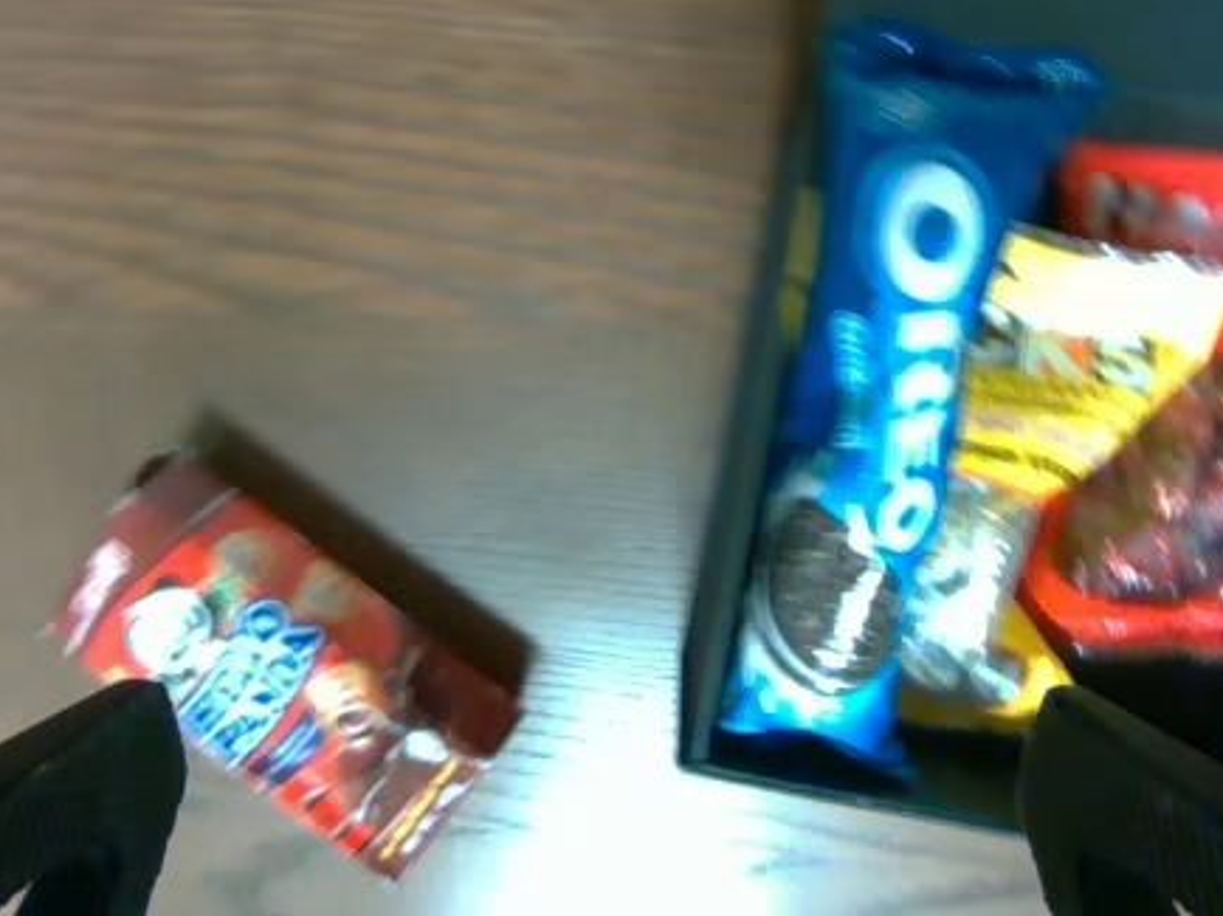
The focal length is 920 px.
**If the red snack box at pixel column 339, row 708 were pushed sideways toward the image's middle, would it go left or right?**
right

**After a pan to centre the blue packet at pixel column 953, row 114 that stops halfway, on which side of centre does the blue packet at pixel column 953, row 114 remain, left or right?**
right

